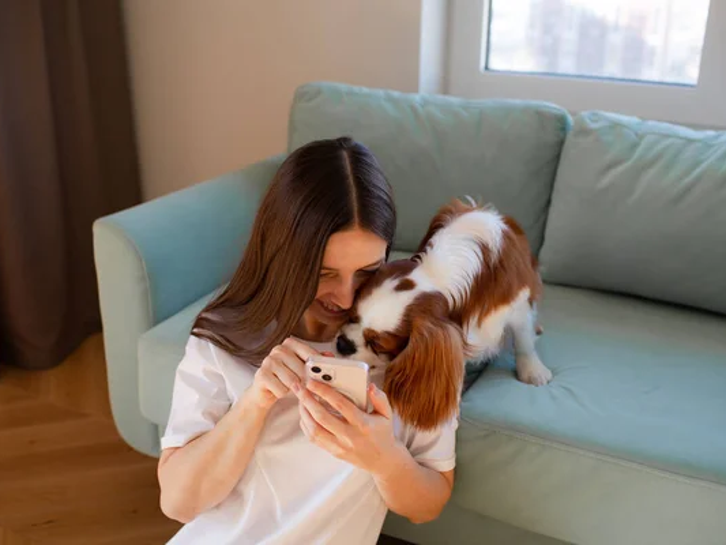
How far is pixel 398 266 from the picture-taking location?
1340mm

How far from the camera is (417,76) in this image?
8.03 ft

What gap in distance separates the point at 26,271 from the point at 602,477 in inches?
73.6

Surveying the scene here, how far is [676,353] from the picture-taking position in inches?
66.2

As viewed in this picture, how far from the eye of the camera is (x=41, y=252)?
2.54 metres

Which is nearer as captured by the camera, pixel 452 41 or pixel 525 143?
pixel 525 143

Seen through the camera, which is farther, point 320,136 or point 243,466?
point 320,136

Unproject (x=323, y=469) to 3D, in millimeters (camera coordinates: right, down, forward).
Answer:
(-58, 287, 1175)

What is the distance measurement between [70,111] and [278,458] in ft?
5.81

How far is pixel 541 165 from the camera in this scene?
202 cm

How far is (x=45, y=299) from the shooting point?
101 inches

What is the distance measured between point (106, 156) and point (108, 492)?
1268mm

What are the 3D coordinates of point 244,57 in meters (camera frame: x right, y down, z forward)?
(-0.39, -0.71, 2.68)

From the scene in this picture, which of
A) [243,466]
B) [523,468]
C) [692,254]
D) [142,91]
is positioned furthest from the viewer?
[142,91]

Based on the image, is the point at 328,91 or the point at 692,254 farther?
the point at 328,91

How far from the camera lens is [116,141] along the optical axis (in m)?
2.84

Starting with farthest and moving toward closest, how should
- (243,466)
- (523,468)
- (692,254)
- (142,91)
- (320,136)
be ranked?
(142,91) → (320,136) → (692,254) → (523,468) → (243,466)

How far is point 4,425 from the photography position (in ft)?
7.61

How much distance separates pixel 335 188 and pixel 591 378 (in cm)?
73

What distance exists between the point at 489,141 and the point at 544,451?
0.91 meters

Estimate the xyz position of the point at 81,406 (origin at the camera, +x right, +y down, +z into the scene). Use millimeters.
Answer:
(-847, 403, 2417)

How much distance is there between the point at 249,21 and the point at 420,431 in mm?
1816

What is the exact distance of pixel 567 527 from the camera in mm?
1420
